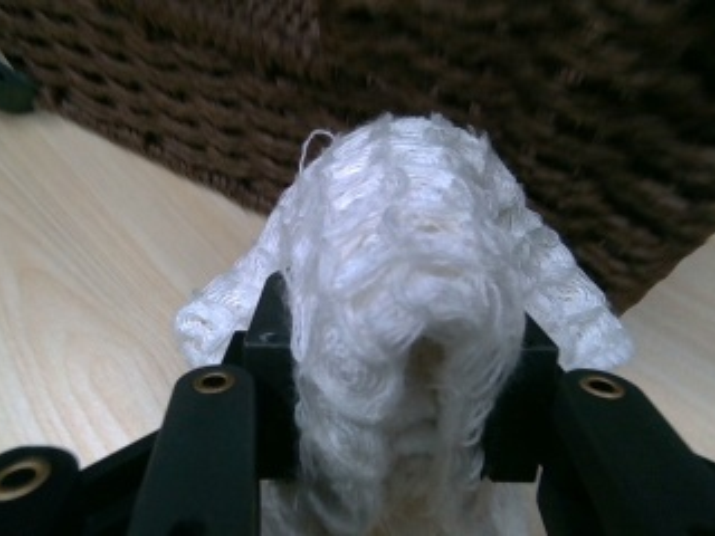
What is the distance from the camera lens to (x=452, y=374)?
0.068 metres

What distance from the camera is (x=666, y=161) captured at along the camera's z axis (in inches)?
3.32

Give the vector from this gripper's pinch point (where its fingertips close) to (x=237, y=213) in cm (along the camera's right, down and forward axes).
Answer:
(-4.8, -2.8, 7.1)

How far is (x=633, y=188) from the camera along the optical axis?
92 mm

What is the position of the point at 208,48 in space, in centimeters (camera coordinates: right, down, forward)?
(-4.0, -6.0, 12.9)

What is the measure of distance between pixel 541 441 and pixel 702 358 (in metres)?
0.107

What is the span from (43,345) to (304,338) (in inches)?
5.02

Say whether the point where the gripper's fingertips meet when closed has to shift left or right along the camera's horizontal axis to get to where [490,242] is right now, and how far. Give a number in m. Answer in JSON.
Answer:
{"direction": "right", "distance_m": 0.017}

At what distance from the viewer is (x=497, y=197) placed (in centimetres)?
8.5

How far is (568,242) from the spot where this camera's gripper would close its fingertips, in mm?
43

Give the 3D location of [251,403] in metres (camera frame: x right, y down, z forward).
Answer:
(-0.014, 0.018, 0.063)

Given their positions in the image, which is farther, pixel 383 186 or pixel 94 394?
pixel 94 394

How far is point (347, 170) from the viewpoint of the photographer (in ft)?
0.270

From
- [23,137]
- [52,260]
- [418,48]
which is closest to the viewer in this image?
[418,48]

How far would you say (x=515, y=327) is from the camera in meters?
0.071

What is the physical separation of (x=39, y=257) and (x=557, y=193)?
17.4cm

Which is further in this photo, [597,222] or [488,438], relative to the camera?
[597,222]

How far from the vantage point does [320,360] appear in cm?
6.8

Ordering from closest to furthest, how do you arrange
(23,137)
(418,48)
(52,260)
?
(418,48) < (52,260) < (23,137)

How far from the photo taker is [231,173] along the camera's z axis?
0.171 m

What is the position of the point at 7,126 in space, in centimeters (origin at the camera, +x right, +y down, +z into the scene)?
(-16.1, -6.5, 21.3)

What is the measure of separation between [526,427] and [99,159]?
0.645ft

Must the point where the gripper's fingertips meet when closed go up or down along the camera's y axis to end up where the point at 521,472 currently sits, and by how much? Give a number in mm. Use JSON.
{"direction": "down", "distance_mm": 26}

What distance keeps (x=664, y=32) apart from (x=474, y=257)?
0.041m

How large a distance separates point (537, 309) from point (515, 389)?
2.2 centimetres

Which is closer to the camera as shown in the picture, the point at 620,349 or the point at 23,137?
the point at 620,349

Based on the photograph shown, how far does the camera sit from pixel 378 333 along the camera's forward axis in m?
0.064
